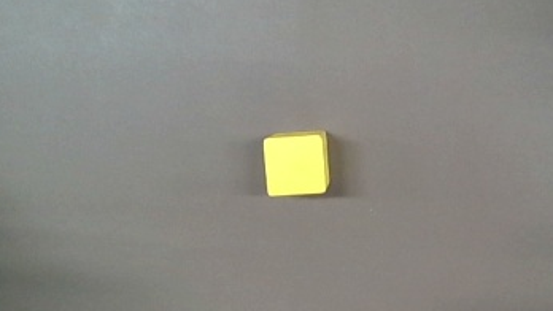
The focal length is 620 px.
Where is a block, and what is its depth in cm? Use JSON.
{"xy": [297, 164], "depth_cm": 51.5}
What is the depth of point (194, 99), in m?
0.560
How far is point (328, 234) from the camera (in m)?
0.574
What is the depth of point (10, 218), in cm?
59.7
